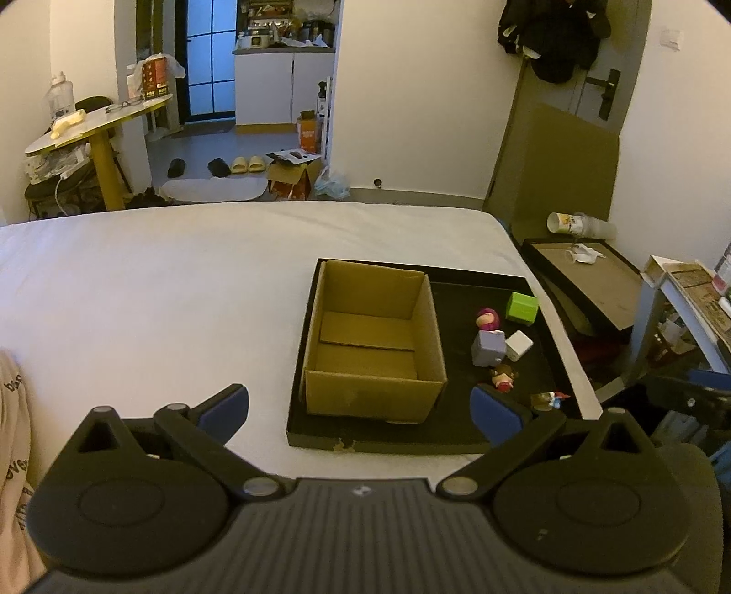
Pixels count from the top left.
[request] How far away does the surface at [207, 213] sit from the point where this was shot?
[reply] It's roughly 68.1 cm from the lens.
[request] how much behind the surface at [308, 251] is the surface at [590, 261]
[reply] About 11.3 cm.
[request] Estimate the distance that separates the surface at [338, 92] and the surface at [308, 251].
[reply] Around 104.2 cm, point to point.
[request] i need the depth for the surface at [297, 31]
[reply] It's 197.1 cm away.
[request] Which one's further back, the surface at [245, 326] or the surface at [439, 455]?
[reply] The surface at [245, 326] is more distant.
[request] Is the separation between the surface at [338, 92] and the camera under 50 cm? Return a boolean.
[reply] false
